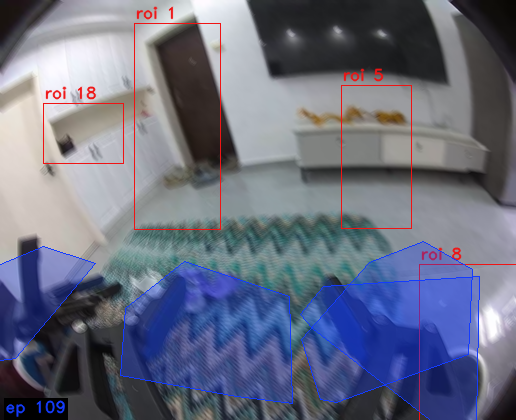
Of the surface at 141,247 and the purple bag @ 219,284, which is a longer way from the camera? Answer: the surface at 141,247
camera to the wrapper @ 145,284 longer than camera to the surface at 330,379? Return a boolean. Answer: true
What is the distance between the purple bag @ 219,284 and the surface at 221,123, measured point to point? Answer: 240.1 centimeters
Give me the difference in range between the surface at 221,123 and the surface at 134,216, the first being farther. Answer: 37.1 centimeters
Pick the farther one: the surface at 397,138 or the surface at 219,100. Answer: the surface at 219,100
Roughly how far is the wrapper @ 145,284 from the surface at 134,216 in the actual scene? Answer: 193.2 centimeters
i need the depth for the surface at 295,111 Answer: 139.7 centimeters
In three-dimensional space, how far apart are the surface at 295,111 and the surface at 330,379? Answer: 166.8 centimeters
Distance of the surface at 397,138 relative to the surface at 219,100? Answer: 196.3 centimeters
